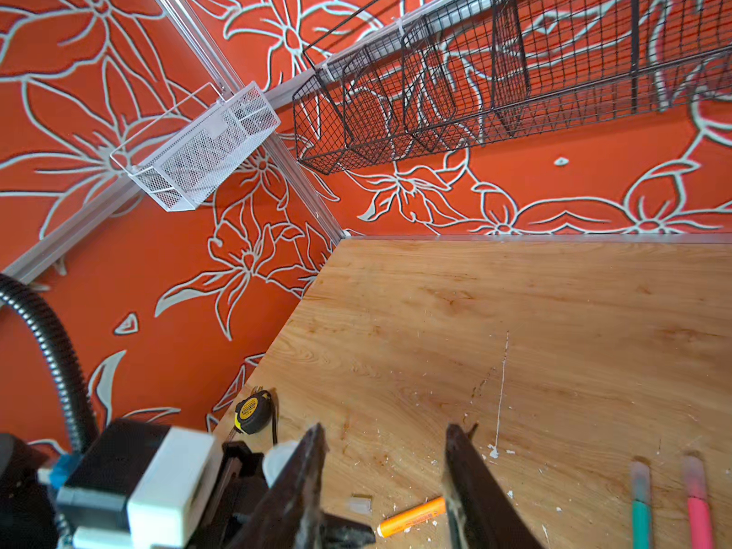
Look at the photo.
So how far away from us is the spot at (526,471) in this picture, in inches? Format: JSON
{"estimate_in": 14.6}
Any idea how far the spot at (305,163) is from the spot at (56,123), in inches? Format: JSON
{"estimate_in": 16.0}
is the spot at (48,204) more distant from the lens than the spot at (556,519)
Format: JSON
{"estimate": true}
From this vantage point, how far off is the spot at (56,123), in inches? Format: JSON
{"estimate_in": 20.7}
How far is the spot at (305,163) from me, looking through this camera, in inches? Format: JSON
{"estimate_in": 20.8}
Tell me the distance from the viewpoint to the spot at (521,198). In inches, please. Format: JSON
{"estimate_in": 22.0}
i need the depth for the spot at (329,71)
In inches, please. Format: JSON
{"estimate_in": 20.8}
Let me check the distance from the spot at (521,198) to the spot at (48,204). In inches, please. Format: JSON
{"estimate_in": 31.9}
